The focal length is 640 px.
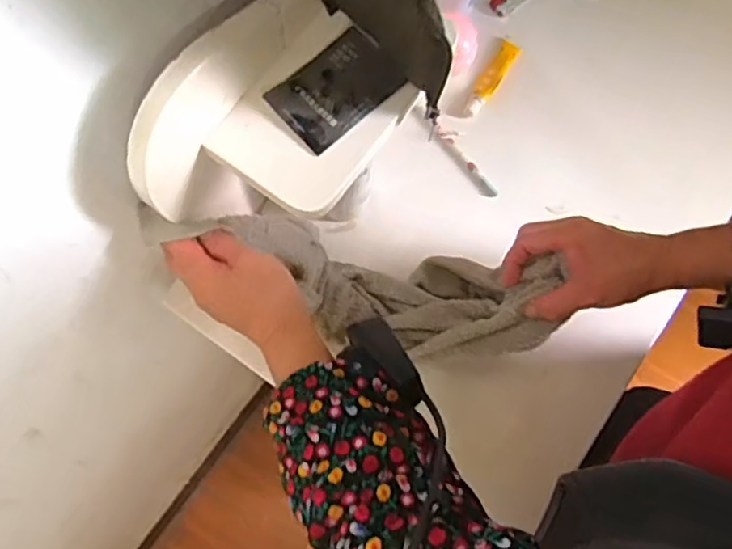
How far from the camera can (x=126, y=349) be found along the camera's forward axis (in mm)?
646

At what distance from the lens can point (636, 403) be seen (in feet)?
2.88

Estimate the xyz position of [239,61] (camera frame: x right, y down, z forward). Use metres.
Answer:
(-0.085, -0.142, 0.436)

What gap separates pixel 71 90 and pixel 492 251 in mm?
394

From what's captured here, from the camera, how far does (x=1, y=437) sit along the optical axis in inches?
21.16

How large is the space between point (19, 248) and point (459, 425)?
600mm

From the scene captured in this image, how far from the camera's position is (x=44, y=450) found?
622 millimetres

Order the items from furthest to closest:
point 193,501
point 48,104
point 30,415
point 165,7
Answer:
point 193,501 → point 30,415 → point 165,7 → point 48,104

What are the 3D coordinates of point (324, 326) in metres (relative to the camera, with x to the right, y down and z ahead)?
(-0.038, 0.047, 0.585)

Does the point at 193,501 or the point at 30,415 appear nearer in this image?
the point at 30,415

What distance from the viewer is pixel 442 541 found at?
323mm

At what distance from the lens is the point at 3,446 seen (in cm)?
55.2

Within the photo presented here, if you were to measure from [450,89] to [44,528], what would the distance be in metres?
0.69

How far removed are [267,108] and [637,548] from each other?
0.35 metres

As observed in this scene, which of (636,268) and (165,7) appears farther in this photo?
(636,268)

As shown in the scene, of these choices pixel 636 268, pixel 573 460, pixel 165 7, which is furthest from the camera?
pixel 573 460

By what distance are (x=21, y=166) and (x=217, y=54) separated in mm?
141

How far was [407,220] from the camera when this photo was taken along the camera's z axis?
634mm

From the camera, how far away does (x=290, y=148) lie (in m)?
0.45

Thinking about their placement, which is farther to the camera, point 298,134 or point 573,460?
point 573,460

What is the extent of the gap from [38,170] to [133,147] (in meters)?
0.06

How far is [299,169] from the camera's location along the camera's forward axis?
1.465 ft

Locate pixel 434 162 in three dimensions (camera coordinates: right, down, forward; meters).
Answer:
(0.067, -0.110, 0.638)
